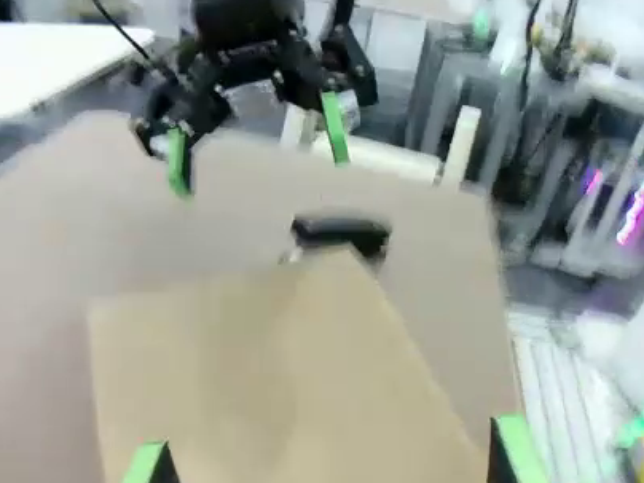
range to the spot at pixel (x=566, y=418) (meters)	0.6
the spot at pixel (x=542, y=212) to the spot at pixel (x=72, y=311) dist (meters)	2.3
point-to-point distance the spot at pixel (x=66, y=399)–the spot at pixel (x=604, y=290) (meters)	2.3
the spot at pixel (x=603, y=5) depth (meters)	2.1
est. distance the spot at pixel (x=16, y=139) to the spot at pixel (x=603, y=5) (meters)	2.7
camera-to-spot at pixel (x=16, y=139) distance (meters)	2.4
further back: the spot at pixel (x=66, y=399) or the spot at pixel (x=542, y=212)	spot at pixel (x=542, y=212)
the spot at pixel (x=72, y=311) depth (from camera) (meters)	0.5
